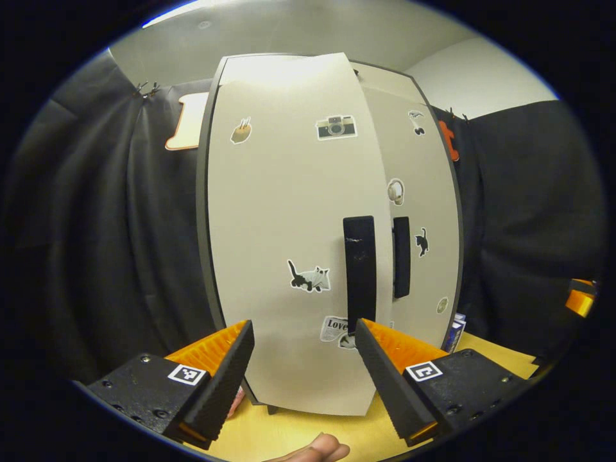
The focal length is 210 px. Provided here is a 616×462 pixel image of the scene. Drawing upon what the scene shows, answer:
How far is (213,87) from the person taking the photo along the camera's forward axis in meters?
0.28

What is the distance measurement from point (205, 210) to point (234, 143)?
0.12m

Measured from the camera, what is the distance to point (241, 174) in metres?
0.25

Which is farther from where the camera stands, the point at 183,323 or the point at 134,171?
the point at 183,323

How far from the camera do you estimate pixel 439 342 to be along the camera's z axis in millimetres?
362

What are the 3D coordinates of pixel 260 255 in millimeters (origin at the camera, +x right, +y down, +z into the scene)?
(-59, 34, 246)

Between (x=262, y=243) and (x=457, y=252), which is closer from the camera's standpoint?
(x=262, y=243)

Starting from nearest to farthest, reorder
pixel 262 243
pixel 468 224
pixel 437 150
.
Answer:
pixel 262 243 → pixel 437 150 → pixel 468 224

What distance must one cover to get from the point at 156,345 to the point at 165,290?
0.23 m

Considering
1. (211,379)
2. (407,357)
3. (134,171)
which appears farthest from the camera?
(134,171)

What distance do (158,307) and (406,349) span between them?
28.38 inches

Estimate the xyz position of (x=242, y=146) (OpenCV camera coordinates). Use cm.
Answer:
(-9.0, -13.4, 25.4)

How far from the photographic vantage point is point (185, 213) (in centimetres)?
57.4

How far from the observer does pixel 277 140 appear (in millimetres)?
239

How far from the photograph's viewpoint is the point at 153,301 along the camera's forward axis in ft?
1.62

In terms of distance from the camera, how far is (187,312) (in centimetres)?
57.8

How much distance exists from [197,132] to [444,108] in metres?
1.28

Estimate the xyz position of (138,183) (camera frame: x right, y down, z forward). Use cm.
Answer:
(-57.7, -19.0, 50.8)

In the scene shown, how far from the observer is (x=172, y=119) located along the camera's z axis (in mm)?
532

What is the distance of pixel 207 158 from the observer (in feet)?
0.90

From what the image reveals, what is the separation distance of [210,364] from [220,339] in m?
0.03

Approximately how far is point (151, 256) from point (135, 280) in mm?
110

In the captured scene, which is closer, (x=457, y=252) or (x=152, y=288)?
(x=457, y=252)
